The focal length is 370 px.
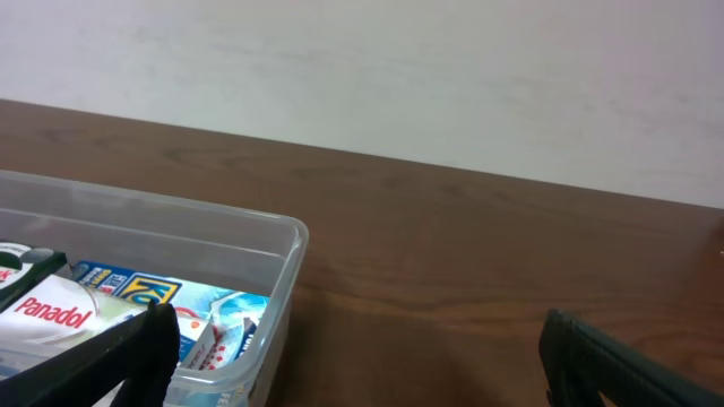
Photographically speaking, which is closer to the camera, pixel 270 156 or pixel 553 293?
pixel 553 293

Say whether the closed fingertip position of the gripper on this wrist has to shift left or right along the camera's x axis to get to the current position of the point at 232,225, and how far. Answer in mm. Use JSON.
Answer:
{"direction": "left", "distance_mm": 91}

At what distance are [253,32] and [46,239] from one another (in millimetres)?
396

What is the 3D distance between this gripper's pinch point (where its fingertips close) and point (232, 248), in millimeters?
203

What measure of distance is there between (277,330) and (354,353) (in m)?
0.08

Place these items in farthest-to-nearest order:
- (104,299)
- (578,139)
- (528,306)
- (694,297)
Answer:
(578,139), (694,297), (528,306), (104,299)

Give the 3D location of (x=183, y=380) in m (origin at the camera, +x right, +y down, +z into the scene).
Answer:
(-0.074, 0.075, 0.153)

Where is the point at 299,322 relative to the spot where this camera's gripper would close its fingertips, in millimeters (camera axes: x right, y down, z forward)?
(-50, 67, 213)

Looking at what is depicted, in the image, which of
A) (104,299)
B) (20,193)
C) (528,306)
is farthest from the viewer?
(528,306)

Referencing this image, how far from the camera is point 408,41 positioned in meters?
0.52

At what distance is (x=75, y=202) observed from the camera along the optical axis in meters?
0.27

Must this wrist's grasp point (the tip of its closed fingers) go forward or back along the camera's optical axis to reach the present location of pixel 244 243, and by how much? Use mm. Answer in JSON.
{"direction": "forward", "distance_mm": 177}

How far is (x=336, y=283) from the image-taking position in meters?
0.35

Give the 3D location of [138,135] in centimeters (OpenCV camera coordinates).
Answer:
(-36.0, -10.9, 59.5)

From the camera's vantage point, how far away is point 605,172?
22.73 inches

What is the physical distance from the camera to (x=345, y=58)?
54.8 cm

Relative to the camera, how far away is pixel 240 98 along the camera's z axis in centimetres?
60.4

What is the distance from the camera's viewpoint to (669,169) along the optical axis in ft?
1.84

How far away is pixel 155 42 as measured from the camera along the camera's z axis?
577 mm

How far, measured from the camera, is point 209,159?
547 millimetres

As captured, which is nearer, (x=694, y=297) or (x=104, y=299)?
(x=104, y=299)

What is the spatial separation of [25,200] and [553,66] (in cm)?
60.7

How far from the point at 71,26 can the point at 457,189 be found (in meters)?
0.66

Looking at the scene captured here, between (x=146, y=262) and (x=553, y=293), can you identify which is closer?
(x=146, y=262)

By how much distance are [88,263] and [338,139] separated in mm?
403

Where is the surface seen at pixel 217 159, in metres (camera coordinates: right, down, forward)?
(-0.212, -0.063, 0.550)

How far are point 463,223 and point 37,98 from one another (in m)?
0.77
